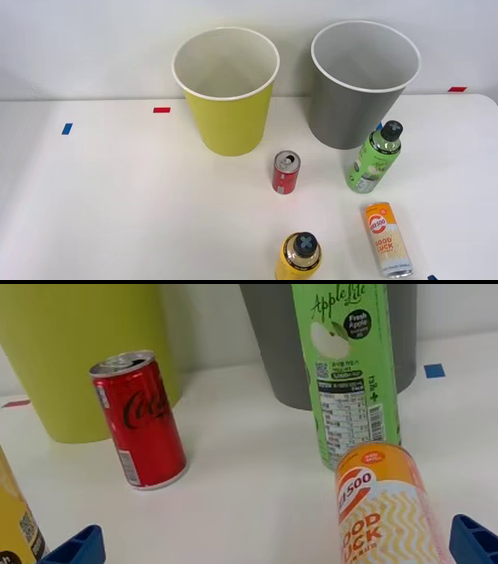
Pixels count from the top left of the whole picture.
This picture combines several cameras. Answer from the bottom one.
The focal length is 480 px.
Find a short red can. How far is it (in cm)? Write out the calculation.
Position in the image: (139, 418)
Endpoints: (119, 356), (161, 485)
Size in the image = √((161 − 119)² + (485 − 356)²) = 136 px
Physical size ≈ 11.1 cm
Depth = focal length × physical size ÷ size in the image = 480 × 11.1 ÷ 136 = 39.2 cm
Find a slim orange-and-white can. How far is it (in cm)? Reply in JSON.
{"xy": [398, 563], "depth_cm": 19.9}
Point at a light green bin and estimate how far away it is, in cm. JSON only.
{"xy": [73, 311], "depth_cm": 44.9}
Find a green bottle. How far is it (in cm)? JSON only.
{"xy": [346, 333], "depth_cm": 31.1}
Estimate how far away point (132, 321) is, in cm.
48.6
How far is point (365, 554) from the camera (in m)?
0.213
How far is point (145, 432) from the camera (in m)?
0.372
